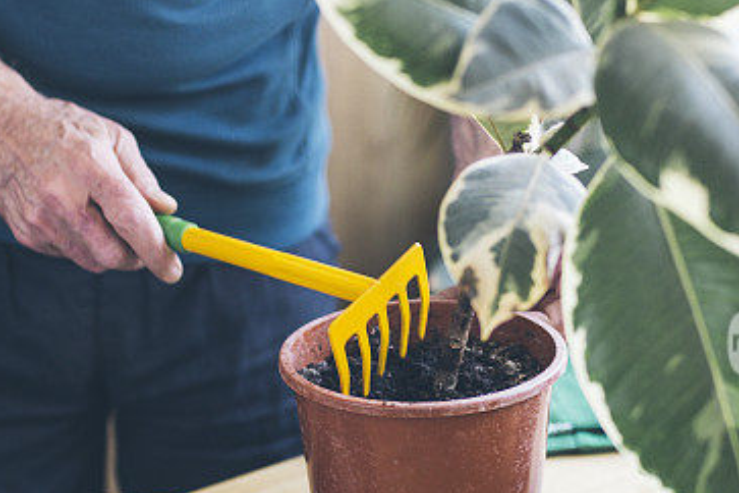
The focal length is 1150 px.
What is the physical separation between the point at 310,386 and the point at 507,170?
0.78 ft

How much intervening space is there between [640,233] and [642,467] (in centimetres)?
13

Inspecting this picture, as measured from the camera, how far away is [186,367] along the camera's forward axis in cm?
132

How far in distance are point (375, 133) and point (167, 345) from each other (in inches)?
40.1

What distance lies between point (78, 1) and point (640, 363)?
738 mm

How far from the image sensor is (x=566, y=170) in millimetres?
793

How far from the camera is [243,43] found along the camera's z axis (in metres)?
1.26

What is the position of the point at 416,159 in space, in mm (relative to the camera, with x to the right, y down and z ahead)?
(92, -168, 2290)

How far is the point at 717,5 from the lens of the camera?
632 millimetres

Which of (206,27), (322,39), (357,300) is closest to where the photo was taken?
(357,300)

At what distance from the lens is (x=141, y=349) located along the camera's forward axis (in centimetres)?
130

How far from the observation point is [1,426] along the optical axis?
1294 millimetres

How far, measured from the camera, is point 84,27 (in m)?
1.17

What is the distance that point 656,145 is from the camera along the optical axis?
1.89 ft

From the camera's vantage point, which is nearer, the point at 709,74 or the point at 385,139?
the point at 709,74

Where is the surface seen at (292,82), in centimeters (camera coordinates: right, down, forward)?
(-9, -19, 135)

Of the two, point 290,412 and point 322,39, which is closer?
point 290,412

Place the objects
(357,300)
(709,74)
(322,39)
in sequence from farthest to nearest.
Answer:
(322,39), (357,300), (709,74)

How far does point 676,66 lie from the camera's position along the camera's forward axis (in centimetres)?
59

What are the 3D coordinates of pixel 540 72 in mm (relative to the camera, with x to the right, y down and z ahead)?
(84, -85, 577)

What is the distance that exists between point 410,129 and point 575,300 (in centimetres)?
162

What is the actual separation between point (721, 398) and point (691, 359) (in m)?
0.03

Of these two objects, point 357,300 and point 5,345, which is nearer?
point 357,300
